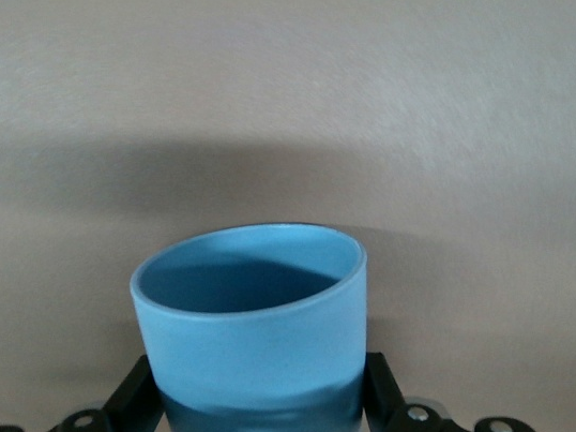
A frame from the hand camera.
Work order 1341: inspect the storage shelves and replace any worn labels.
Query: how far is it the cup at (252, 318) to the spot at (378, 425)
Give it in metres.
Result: 0.056
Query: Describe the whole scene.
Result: A plain blue cup sits between two black gripper fingers at the bottom of the view. Behind it is a plain greyish-beige surface with soft shadows across it. The inside of the cup is partly in shadow.
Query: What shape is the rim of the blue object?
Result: The rim is round, and it looks like an oval from this angle.
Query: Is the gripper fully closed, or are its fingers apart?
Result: Open, with the fingers apart
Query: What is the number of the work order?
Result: 1341
